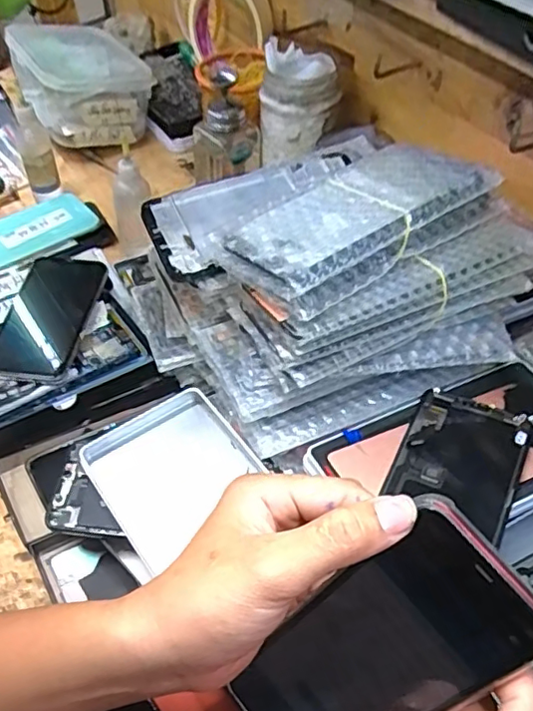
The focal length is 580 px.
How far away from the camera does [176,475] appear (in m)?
0.427

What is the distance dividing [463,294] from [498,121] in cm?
19.9

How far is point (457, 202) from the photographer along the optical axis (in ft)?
1.310

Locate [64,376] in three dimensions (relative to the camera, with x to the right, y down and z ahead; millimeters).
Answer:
(-159, 25, 460)

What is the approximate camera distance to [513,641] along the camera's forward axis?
8.10 inches

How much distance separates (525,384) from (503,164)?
18.4 centimetres

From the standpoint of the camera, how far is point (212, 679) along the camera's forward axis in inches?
9.06

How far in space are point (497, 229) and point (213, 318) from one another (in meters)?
0.188

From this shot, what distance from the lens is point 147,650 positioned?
21.6 cm

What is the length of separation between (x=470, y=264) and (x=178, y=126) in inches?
19.26

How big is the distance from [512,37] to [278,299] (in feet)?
0.686

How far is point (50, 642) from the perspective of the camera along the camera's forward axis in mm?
232

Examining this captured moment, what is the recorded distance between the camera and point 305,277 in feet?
1.123

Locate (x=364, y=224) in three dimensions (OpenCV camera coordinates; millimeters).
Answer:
(53, -60, 376)

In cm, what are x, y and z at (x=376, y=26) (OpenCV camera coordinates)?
(8.6, -24.6, 61.7)

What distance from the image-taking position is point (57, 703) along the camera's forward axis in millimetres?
234

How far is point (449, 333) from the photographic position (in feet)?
1.350
